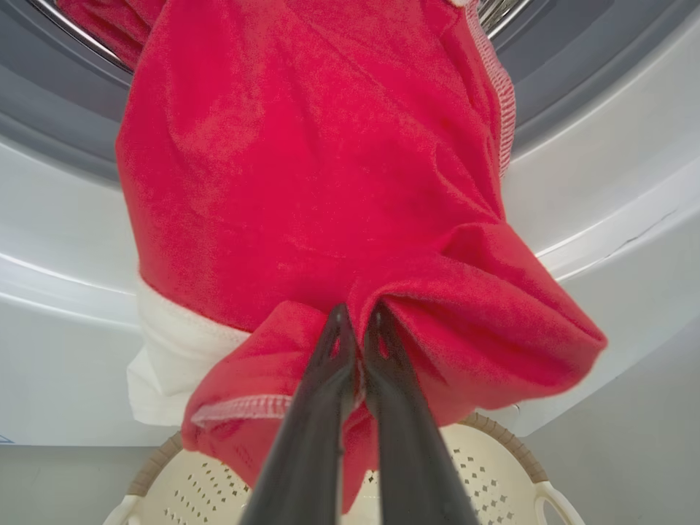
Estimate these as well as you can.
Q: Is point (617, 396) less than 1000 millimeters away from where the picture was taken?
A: Yes
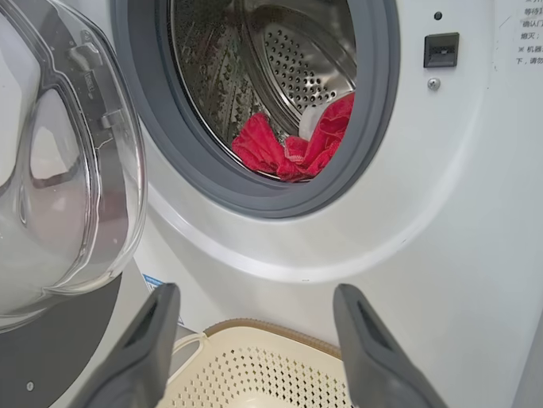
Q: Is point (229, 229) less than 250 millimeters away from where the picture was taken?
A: No
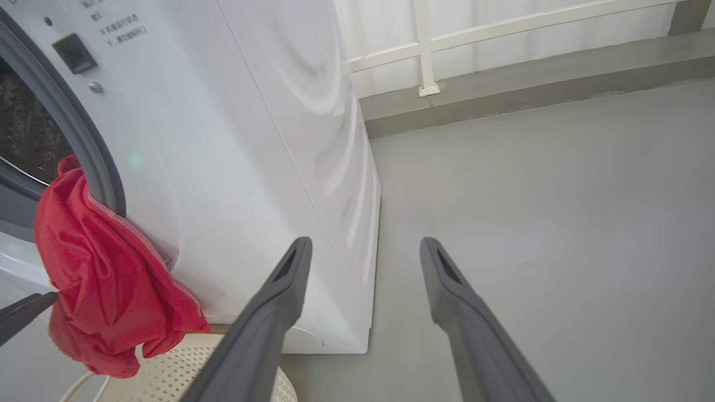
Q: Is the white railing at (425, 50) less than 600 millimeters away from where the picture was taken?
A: No
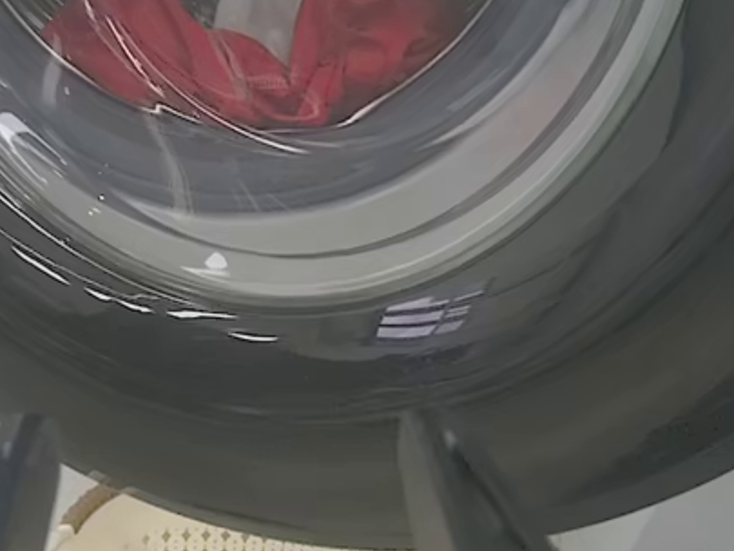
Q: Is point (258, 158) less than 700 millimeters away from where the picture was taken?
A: Yes
